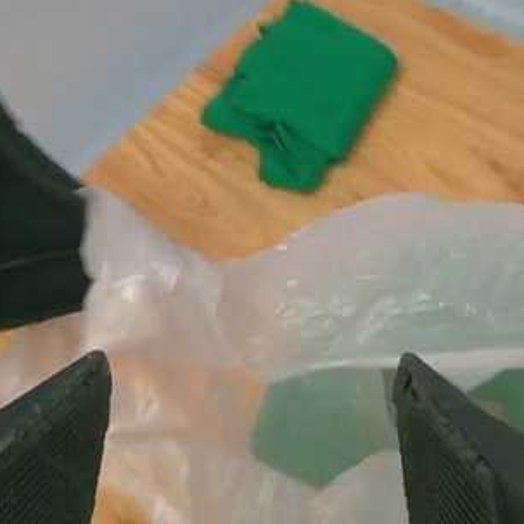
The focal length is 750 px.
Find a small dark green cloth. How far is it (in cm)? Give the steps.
Pixel: (305, 89)
Opposite edges: (259, 155), (350, 24)
Size in the image = √((350 - 259)² + (155 - 24)²) = 160 px
Real size ≈ 16.3 cm
Depth = focal length × real size / size in the image = 750 × 16.3 / 160 = 76.4 cm
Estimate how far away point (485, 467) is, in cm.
8.7
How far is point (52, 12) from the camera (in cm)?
76.8
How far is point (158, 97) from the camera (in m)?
0.857
